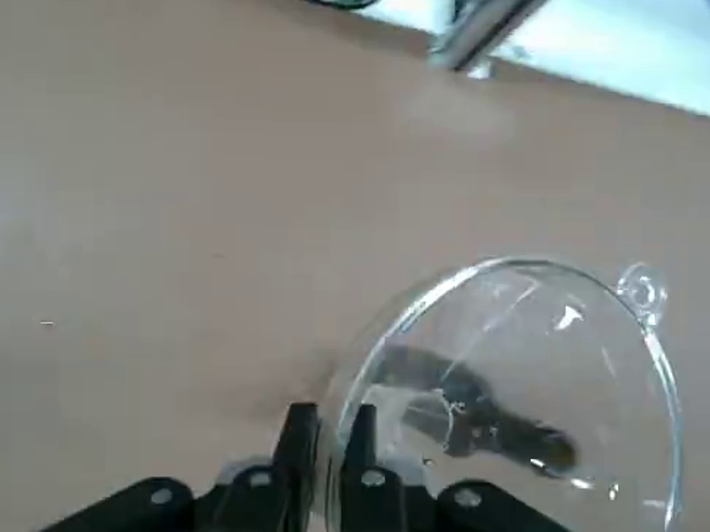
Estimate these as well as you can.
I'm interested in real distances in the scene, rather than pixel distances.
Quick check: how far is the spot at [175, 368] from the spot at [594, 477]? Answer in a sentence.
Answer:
The distance from the spot at [175, 368] to the spot at [594, 477] is 46.0 cm.
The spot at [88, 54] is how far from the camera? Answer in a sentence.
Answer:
Measured from the camera, the spot at [88, 54] is 57.0 cm away.
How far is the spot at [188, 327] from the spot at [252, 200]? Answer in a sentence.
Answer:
Going straight from the spot at [188, 327] to the spot at [252, 200] covers 14.5 cm.
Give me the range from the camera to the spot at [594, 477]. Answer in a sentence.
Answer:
The distance from the camera to the spot at [594, 477] is 18.4 cm.
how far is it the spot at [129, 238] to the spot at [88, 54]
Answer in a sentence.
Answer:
The distance of the spot at [129, 238] from the spot at [88, 54] is about 19.3 cm.
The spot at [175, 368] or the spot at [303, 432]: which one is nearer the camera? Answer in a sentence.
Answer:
Of the spot at [175, 368] and the spot at [303, 432], the lower depth value goes to the spot at [303, 432].
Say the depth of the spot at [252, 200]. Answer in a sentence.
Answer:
The distance between the lens and the spot at [252, 200] is 59.6 cm.
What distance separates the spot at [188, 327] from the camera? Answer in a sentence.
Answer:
The estimated depth of the spot at [188, 327] from the camera is 57.2 cm.
